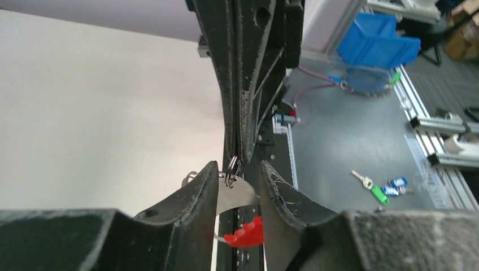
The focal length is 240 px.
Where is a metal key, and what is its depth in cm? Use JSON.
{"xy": [366, 180], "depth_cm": 55.4}
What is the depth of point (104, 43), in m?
0.657
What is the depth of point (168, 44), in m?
0.703
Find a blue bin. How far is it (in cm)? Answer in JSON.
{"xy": [371, 47], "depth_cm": 74.3}
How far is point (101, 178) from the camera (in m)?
0.457
